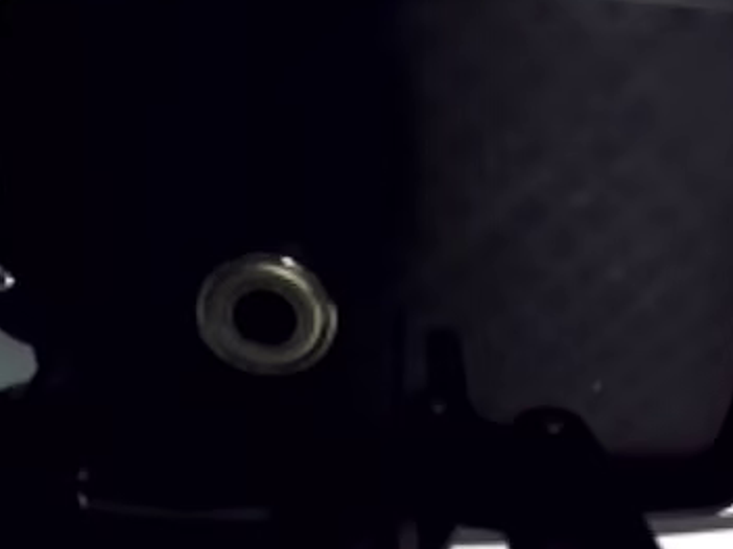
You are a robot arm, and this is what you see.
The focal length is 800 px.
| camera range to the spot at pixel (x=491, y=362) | 8.2 inches |
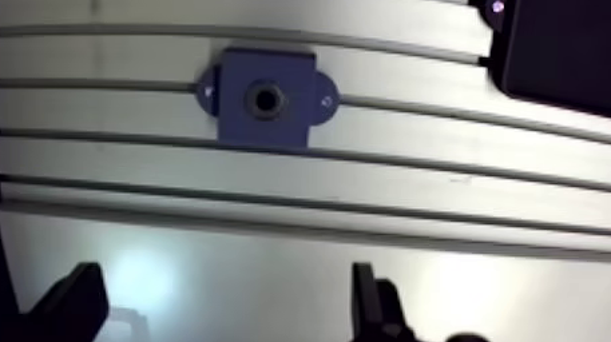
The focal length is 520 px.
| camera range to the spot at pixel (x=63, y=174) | 18.2 inches |
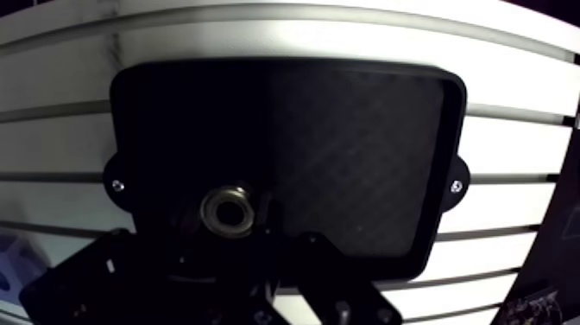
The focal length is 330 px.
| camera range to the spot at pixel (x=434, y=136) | 7.5 inches |
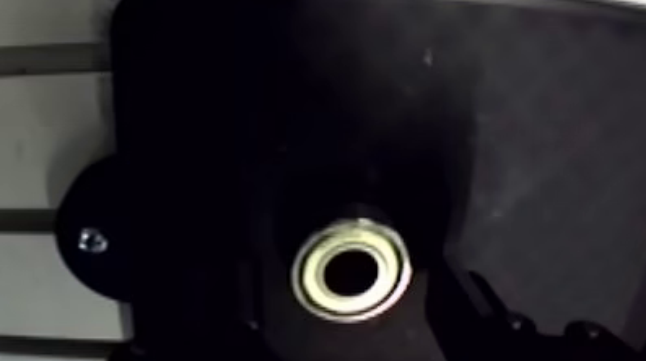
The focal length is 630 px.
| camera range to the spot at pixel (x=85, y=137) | 6.4 inches |
